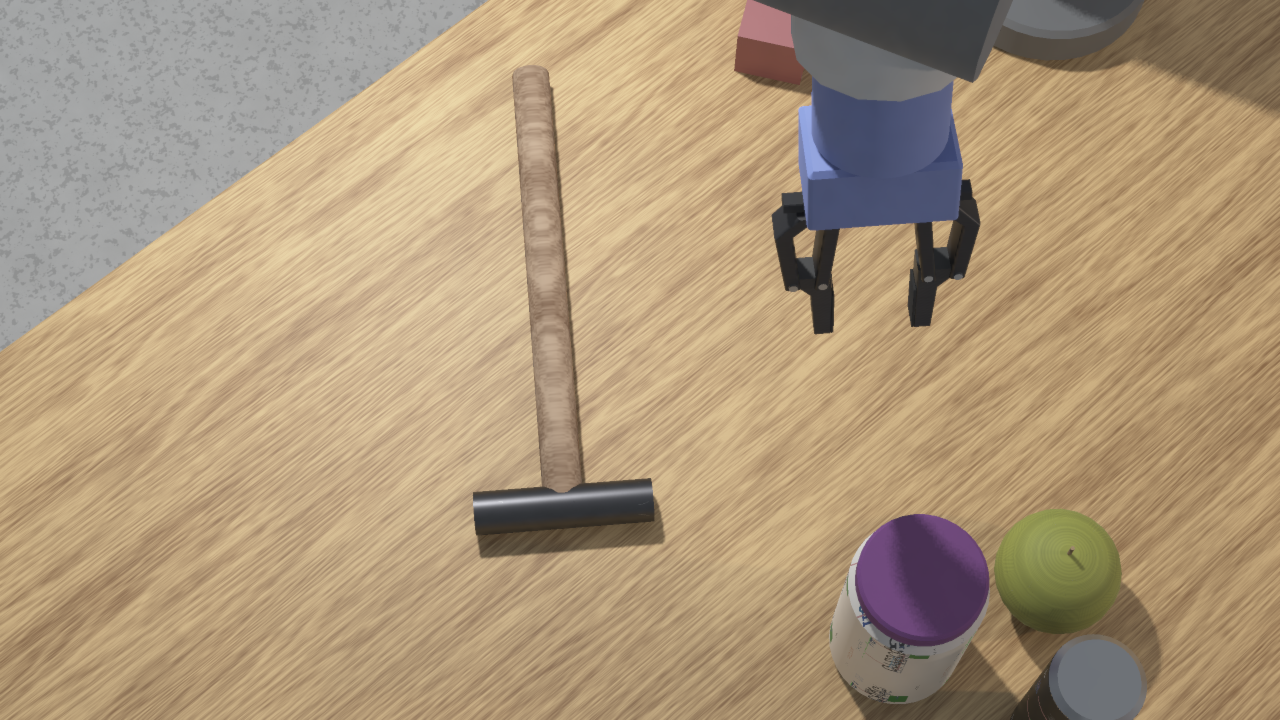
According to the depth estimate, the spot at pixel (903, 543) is 1.1 metres from the camera.
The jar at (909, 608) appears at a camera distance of 1.1 metres.
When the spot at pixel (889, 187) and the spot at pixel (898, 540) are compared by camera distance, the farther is the spot at pixel (898, 540).
